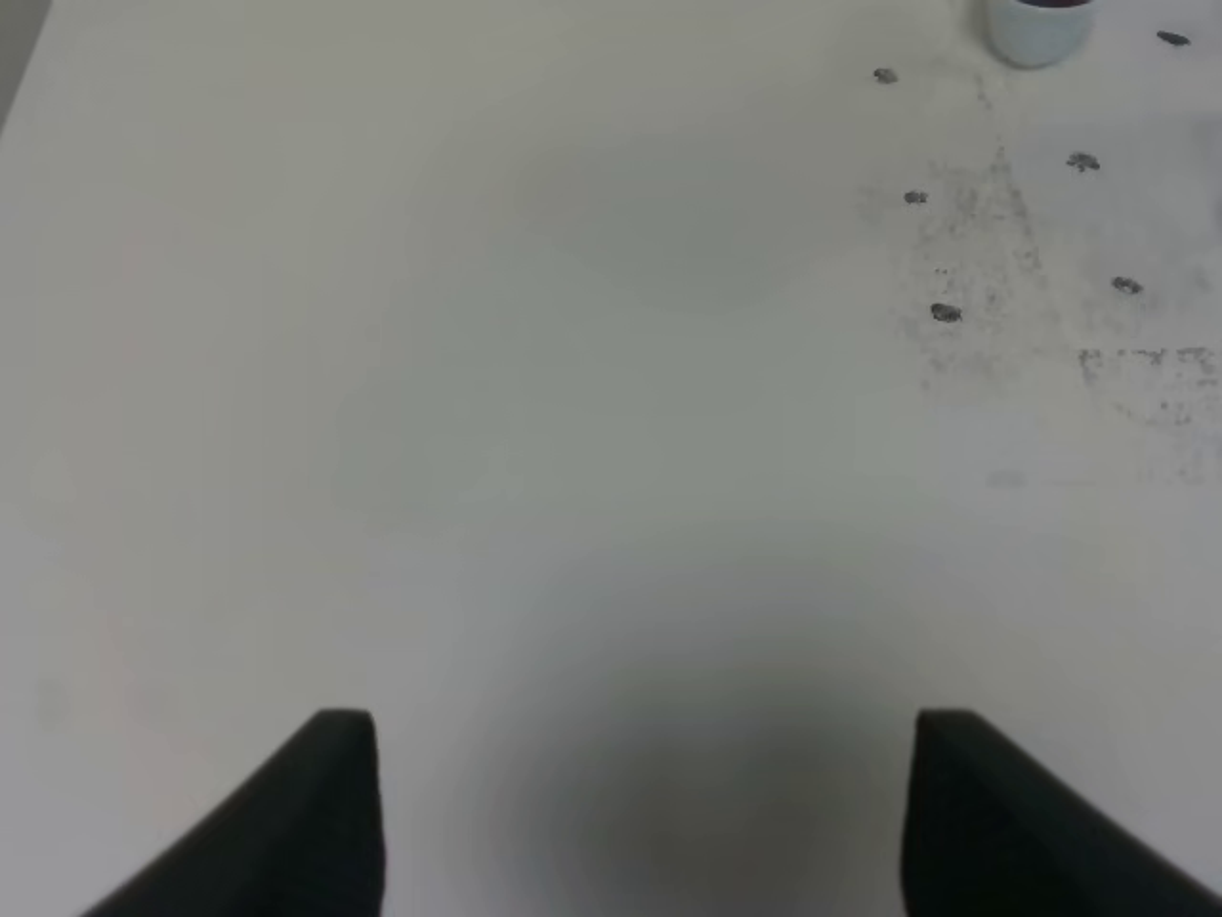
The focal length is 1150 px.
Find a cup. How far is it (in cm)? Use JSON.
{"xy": [1033, 37], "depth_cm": 51.9}
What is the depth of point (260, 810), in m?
0.097
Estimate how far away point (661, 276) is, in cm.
47.2
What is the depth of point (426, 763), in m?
0.362
